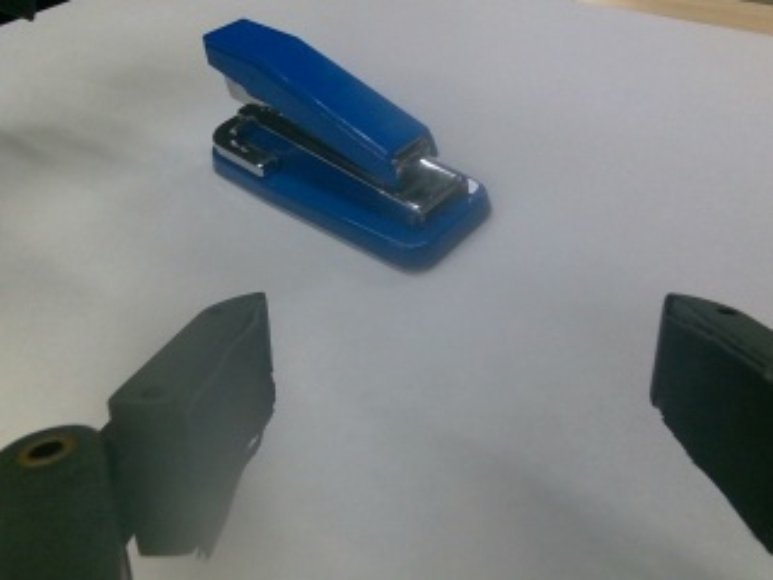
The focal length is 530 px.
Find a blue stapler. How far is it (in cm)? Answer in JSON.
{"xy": [320, 146], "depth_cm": 21.0}
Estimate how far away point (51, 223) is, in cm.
23.3
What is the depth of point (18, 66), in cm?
36.6
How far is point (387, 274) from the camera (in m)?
0.192
